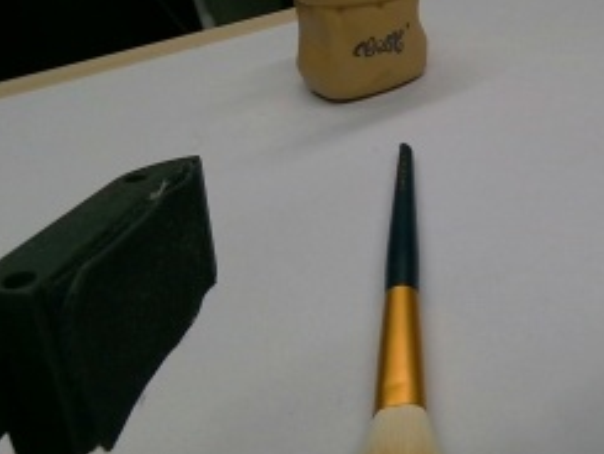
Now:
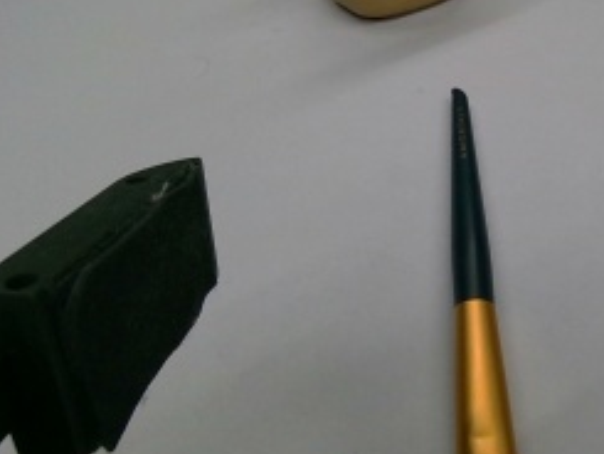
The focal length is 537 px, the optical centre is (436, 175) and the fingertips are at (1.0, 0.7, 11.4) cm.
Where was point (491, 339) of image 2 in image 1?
[413, 315]
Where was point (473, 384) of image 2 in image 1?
[393, 346]
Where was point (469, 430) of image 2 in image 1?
[386, 379]
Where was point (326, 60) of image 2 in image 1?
[300, 131]
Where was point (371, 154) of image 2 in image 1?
[329, 195]
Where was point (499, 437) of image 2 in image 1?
[411, 383]
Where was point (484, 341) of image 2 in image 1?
[406, 317]
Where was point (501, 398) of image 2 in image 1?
[417, 355]
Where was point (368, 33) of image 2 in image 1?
[337, 111]
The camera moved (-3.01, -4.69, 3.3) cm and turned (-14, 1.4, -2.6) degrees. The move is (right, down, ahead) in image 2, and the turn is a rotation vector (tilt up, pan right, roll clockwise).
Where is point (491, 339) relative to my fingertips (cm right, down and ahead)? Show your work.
Match in image 1: (413, 315)
Lens distortion: small
Without the rotation = (413, 315) rotated by (14, -1.4, 2.6) degrees = (398, 179)
Parallax in y = 179 - 339 = -160 px
Pixels from centre = 179 - 175 = 4 px
Depth = (focal length × move down - pixels from centre × move ahead) / parallax = (537 × (-4.69) - 4 × 3.3) / (-160) = (-2518.53 - 13.2) / (-160) = -2531.73 / (-160) = 15.8 cm
Right of the camera = (x - centre x) × depth / focal length = (491 - 436) × 15.8 / 537 = 1.6 cm
Down from the camera = (y - centre y) × depth / focal length = (339 - 175) × 15.8 / 537 = 4.8 cm
Offset = (right, down, depth) - fingertips = (1.6, 4.8, 15.8) - (1.0, 0.7, 11.4) = (0.6, 4.1, 4.4) cm
Between the fingers? no
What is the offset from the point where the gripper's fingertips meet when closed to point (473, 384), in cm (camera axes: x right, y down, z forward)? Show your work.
Match in image 1: (393, 346)
Lens distortion: small
Without the rotation = (393, 346) rotated by (14, -1.4, 2.6) degrees = (377, 207)
Parallax in y = 207 - 384 = -177 px
Pixels from centre = 207 - 175 = 32 px
Depth = (focal length × move down - pixels from centre × move ahead) / parallax = (537 × (-4.69) - 32 × 3.3) / (-177) = (-2518.53 - 105.6) / (-177) = -2624.13 / (-177) = 14.8 cm
Right of the camera = (x - centre x) × depth / focal length = (473 - 436) × 14.8 / 537 = 1.0 cm
Down from the camera = (y - centre y) × depth / focal length = (384 - 175) × 14.8 / 537 = 5.8 cm
Offset = (right, down, depth) - fingertips = (1.0, 5.8, 14.8) - (1.0, 0.7, 11.4) = (0.0, 5.1, 3.4) cm
Between the fingers? no
